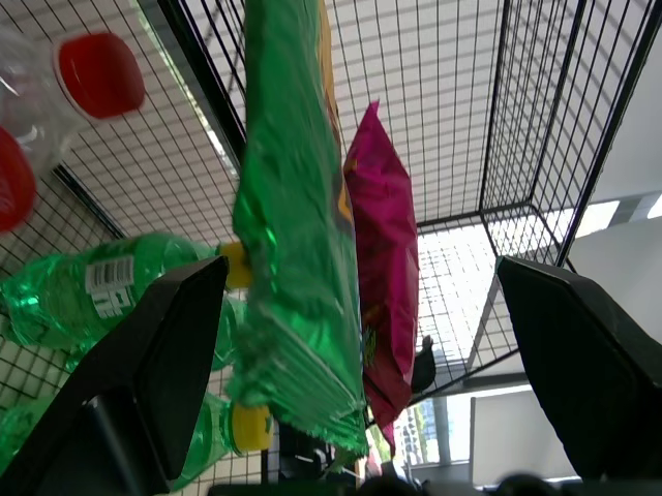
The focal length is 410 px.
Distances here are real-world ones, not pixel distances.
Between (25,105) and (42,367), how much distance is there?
0.19 m

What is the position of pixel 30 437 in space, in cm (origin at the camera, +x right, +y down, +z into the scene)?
(-4.0, 2.5, 5.5)

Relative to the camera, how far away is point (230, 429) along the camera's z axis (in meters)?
0.21

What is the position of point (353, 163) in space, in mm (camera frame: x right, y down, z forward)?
(14, -53, 253)

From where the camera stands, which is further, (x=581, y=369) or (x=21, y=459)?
(x=581, y=369)

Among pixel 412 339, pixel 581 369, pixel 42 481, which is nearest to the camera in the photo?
pixel 42 481

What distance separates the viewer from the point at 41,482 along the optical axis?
0.160ft

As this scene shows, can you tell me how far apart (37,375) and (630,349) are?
0.32m

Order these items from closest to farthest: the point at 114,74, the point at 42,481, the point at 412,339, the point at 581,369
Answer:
1. the point at 42,481
2. the point at 581,369
3. the point at 114,74
4. the point at 412,339

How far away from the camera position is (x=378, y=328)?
0.632 ft

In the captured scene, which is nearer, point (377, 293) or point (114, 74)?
point (114, 74)

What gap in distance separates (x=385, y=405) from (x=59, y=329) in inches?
7.38

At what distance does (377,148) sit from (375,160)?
10 mm

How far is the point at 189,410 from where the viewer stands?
77 mm

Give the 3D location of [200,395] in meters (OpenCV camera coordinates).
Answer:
(-0.026, 0.030, 0.082)

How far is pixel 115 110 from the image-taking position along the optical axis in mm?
155

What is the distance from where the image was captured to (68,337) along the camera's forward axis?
9.24 inches

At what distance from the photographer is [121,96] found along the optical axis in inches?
6.02

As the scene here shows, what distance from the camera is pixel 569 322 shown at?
7.6 cm

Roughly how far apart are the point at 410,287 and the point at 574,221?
9.5cm

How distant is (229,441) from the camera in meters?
0.21

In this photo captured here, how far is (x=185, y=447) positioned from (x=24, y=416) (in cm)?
20.5
